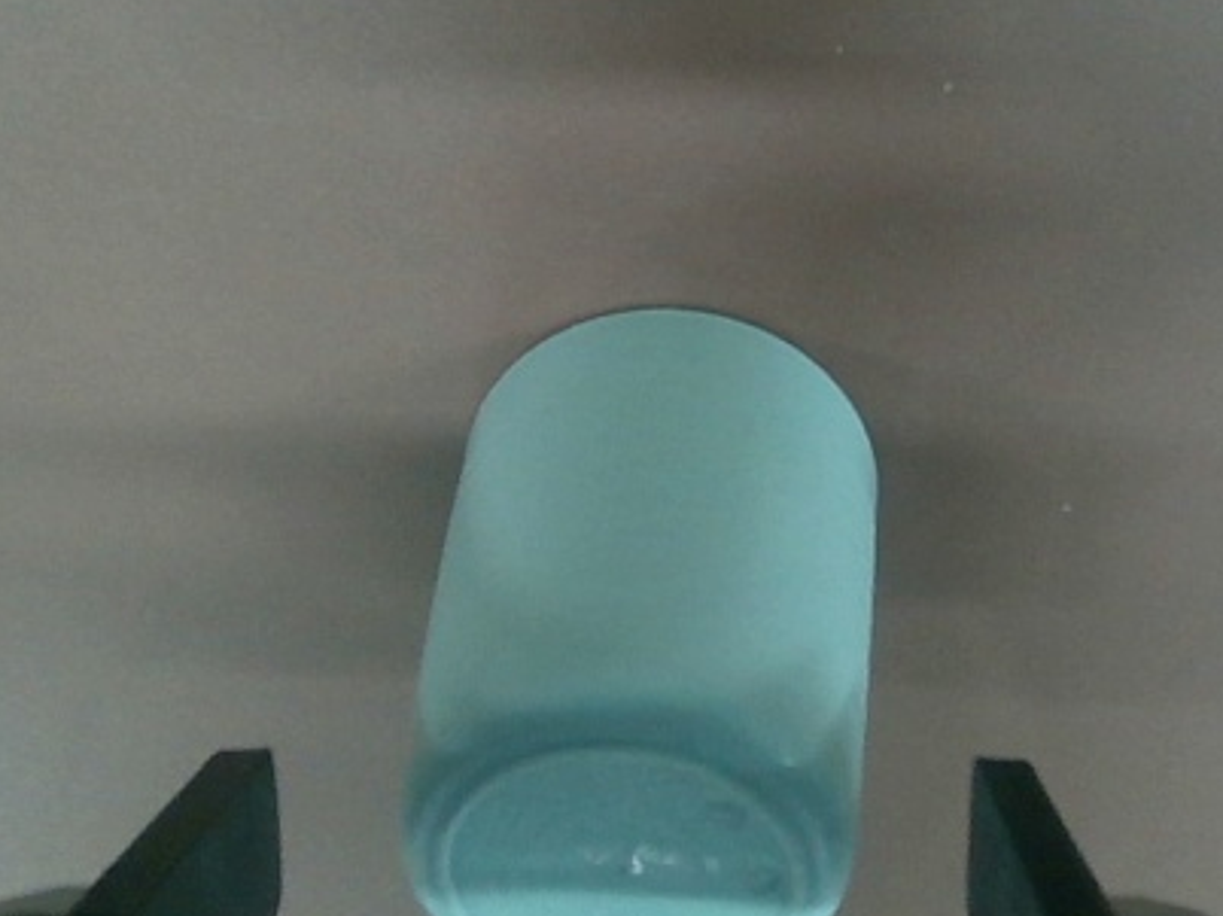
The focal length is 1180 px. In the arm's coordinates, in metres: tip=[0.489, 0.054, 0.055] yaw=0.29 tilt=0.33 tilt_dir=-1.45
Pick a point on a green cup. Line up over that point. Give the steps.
Green cup: at (649, 661)
Spot straight below the gripper: (635, 786)
Error right in the picture ≈ 0.005 m
Error up in the picture ≈ 0.035 m
Picture right, in the arm's axes = (cos(yaw), sin(yaw)) = (cos(0.29), sin(0.29)) = (0.958, 0.286)
Picture up, in the arm's axes = (-sin(yaw), cos(yaw)) = (-0.286, 0.958)
Move = error right · picture right + error up · picture up = 0.005 · (0.958, 0.286) + 0.035 · (-0.286, 0.958) = (-0.005, 0.035) m
New position = tip + move = (0.489, 0.054) + (-0.005, 0.035) = (0.484, 0.089) m
Length of the move = √((-0.005)² + 0.035²) = 0.035 m
Already lined up (within 0.02 m)? 0.035 ≥ 0.02, so no
